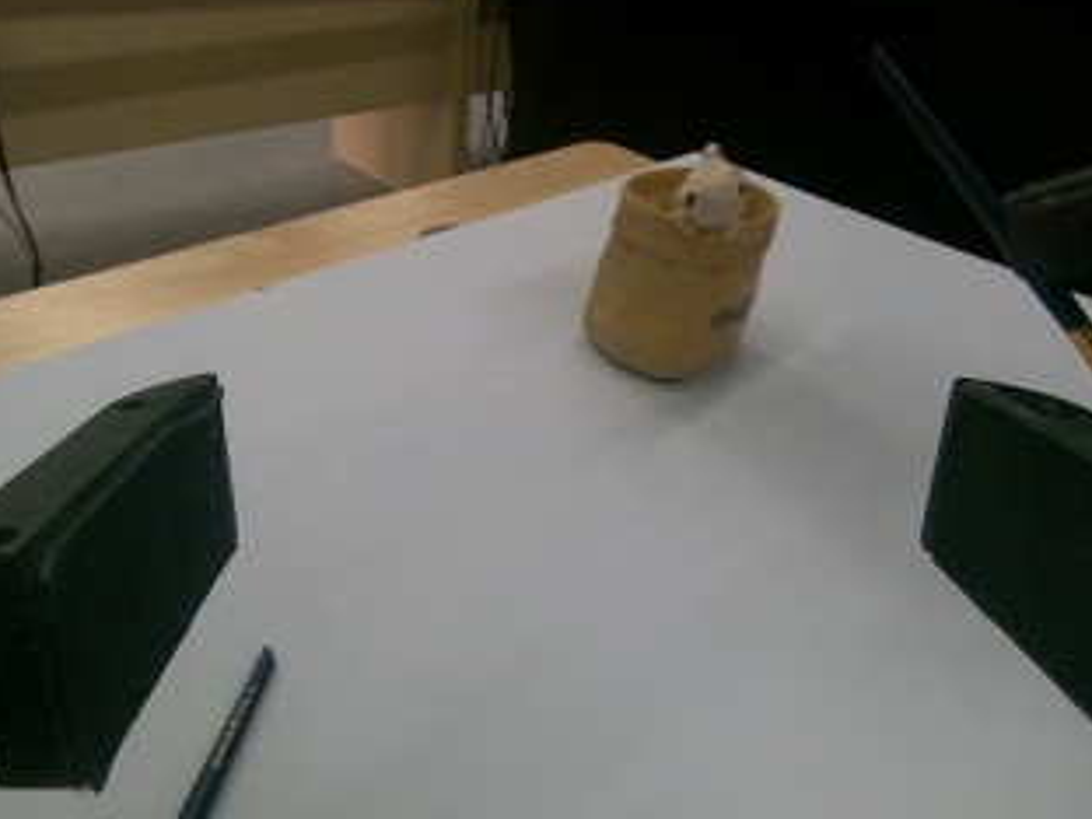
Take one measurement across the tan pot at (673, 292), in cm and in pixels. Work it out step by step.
Physical span ≈ 7.0 cm
Opposite edges: (606, 250), (753, 295)
Apparent span = √((753 − 606)² + (295 − 250)²) = 154 px
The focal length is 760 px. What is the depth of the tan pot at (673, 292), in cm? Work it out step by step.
Distance = focal length × physical span ÷ apparent span = 760 × 7.0 ÷ 154 = 34.5 cm
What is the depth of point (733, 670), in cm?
23.7
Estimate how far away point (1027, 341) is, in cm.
42.0
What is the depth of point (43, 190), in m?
2.08
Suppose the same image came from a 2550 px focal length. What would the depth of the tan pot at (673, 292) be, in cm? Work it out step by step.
Distance = focal length × physical span ÷ apparent span = 2550 × 7.0 ÷ 154 = 115.9 cm
